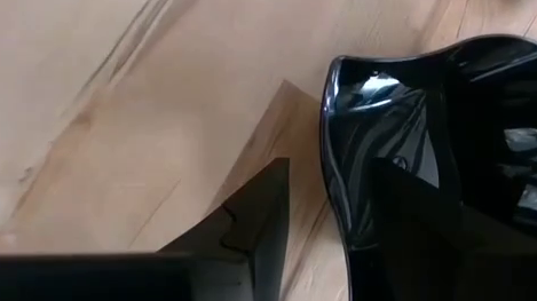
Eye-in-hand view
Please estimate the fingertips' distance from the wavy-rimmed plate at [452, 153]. 48 mm
